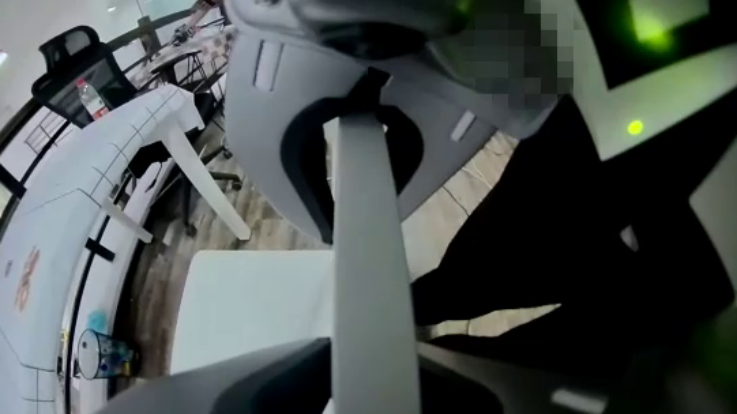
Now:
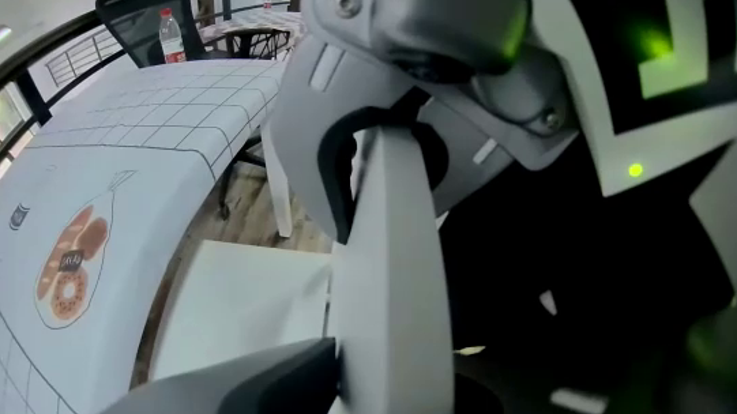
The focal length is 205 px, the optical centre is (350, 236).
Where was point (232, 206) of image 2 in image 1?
[198, 223]
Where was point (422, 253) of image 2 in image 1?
moved
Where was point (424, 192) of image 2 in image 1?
moved
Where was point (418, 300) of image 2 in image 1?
moved
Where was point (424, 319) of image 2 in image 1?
moved
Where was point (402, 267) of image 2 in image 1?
moved
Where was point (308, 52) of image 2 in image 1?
moved
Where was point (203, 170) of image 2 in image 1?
[83, 200]
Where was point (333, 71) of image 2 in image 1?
moved
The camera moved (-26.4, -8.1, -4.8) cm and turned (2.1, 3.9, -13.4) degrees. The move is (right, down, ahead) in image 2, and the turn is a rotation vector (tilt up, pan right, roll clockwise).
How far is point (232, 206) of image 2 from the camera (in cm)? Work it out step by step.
In image 1: (198, 223)
Lens distortion: too large to triangulate
Depth ≈ 100.6 cm
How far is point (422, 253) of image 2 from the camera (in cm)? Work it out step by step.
In image 1: it moved, so can't triangulate
Depth ≈ 7.5 cm
